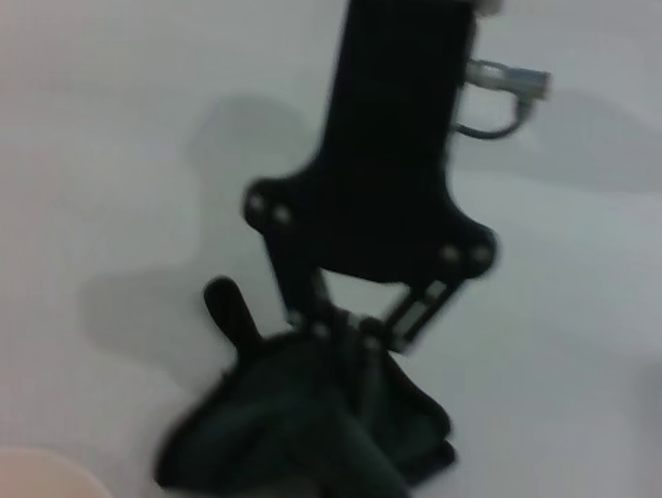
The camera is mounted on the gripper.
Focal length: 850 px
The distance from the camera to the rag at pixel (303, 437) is 290 millimeters.
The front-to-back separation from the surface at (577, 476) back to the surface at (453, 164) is 171 millimeters.
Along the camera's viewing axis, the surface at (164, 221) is 453 millimeters out.
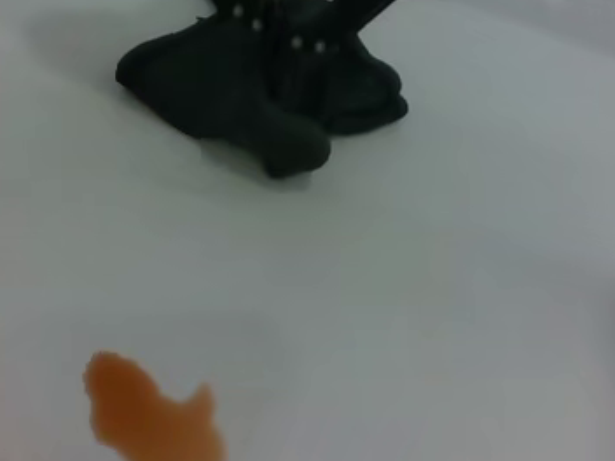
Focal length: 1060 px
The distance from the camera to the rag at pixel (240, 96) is 441 millimeters.
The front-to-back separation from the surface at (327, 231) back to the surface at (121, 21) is 73 millimeters.
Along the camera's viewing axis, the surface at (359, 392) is 373 millimeters out.
